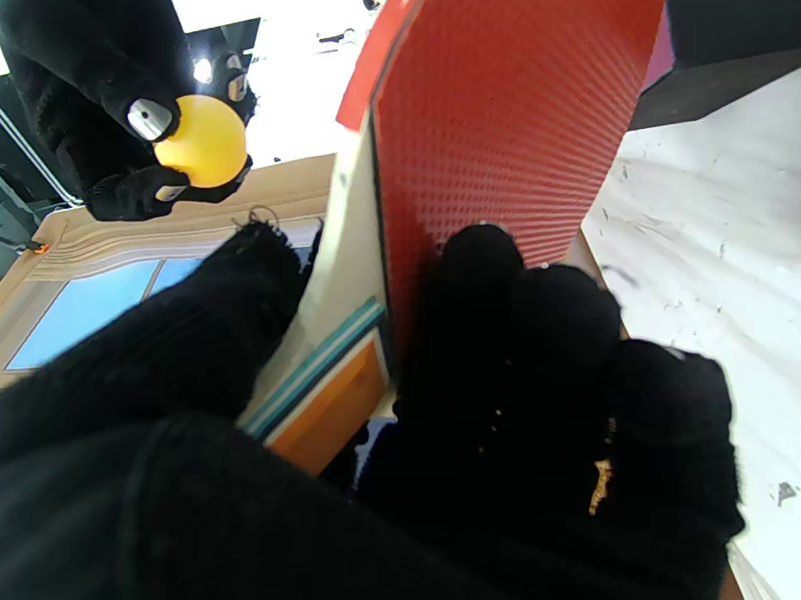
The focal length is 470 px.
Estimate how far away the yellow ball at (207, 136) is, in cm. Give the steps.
Real size ≈ 3.6 cm
Endpoints: (188, 177), (224, 103)
Apparent size = √((224 - 188)² + (177 - 103)²) = 82 px
Depth = focal length × real size / apparent size = 470 × 3.6 / 82 = 20.6 cm
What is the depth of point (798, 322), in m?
0.26
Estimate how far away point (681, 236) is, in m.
0.37
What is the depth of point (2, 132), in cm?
246.4
